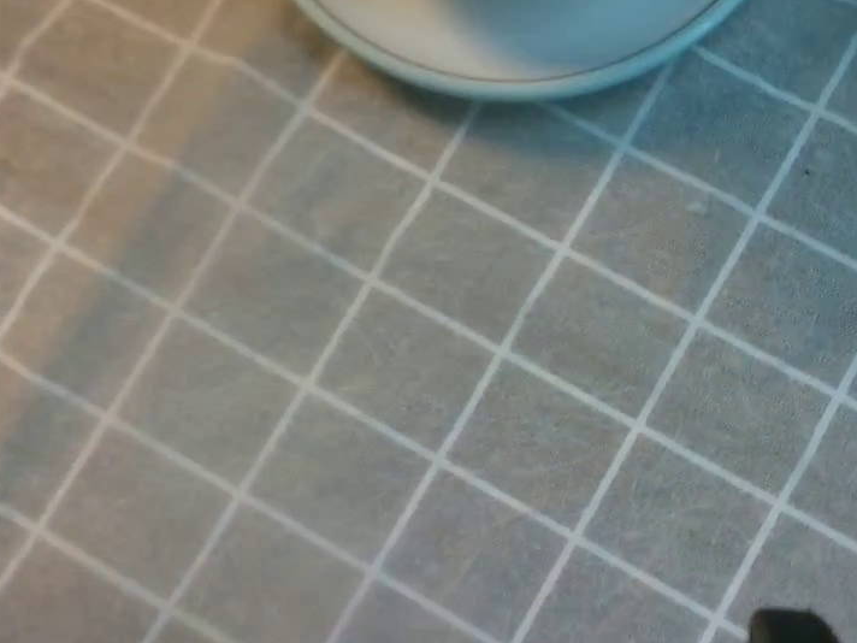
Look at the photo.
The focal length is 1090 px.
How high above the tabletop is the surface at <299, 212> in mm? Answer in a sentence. Its height is 0 millimetres.
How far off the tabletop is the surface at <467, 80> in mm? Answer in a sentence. Its height is 18 millimetres.
